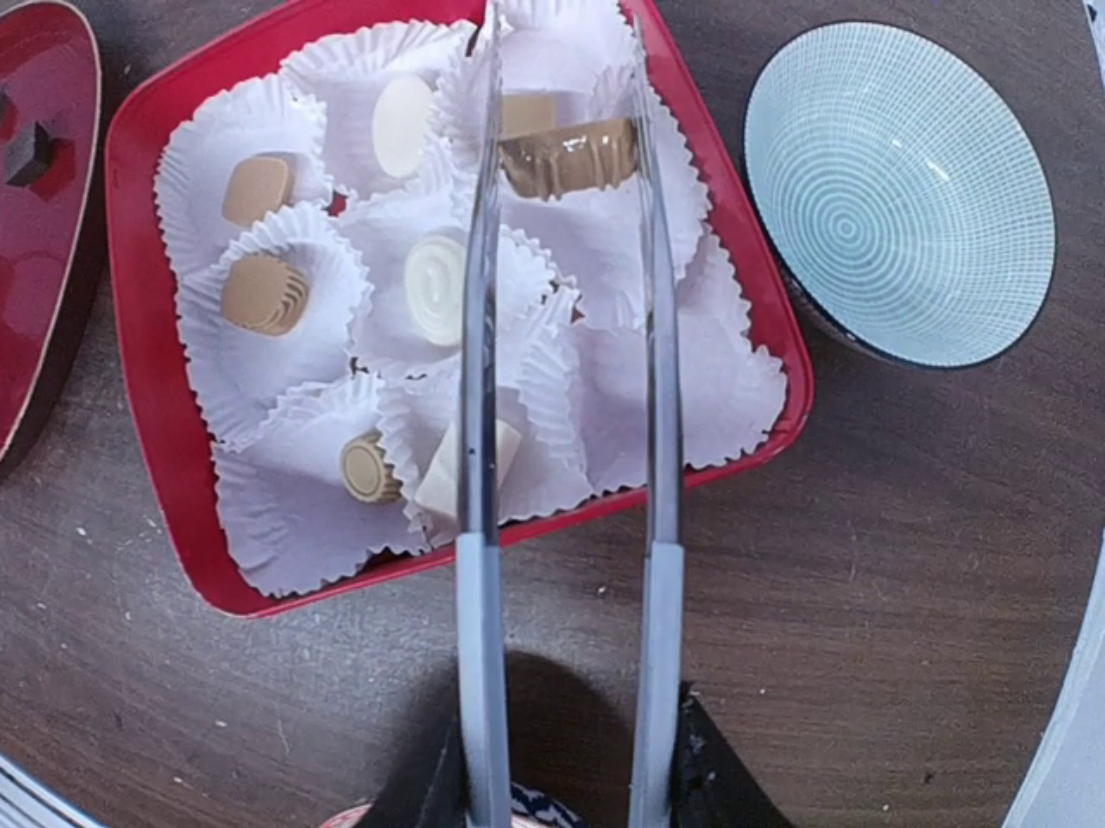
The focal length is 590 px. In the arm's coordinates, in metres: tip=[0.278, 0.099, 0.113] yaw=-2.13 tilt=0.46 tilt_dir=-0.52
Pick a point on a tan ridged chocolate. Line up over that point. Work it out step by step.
Tan ridged chocolate: pixel (366, 470)
Spot straight below the gripper: (576, 580)
Error right in the picture ≈ -0.068 m
Error up in the picture ≈ 0.040 m
Picture right, in the arm's axes = (cos(yaw), sin(yaw)) = (cos(-2.13), sin(-2.13)) = (-0.531, -0.848)
Picture up, in the arm's axes = (-sin(yaw), cos(yaw)) = (0.848, -0.531)
Move = error right × picture right + error up × picture up = -0.068 × (-0.531, -0.848) + 0.040 × (0.848, -0.531) = (0.070, 0.036) m
Goal = tip + move = (0.278, 0.099) + (0.070, 0.036) = (0.348, 0.135) m
Distance to move = √(0.070² + 0.036²) = 0.079 m
Lined up already (within 0.02 m)? 0.079 ≥ 0.02, so no
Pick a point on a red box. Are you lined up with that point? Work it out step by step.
Red box: pixel (175, 439)
Spot straight below the gripper: (576, 580)
Error right in the picture ≈ -0.126 m
Error up in the picture ≈ 0.051 m
Picture right, in the arm's axes = (cos(yaw), sin(yaw)) = (cos(-2.13), sin(-2.13)) = (-0.531, -0.848)
Picture up, in the arm's axes = (-sin(yaw), cos(yaw)) = (0.848, -0.531)
Move = error right × picture right + error up × picture up = -0.126 × (-0.531, -0.848) + 0.051 × (0.848, -0.531) = (0.110, 0.080) m
Goal = tip + move = (0.278, 0.099) + (0.110, 0.080) = (0.388, 0.179) m
Distance to move = √(0.110² + 0.080²) = 0.136 m
Lined up (within 0.02 m)? 0.136 ≥ 0.02, so no
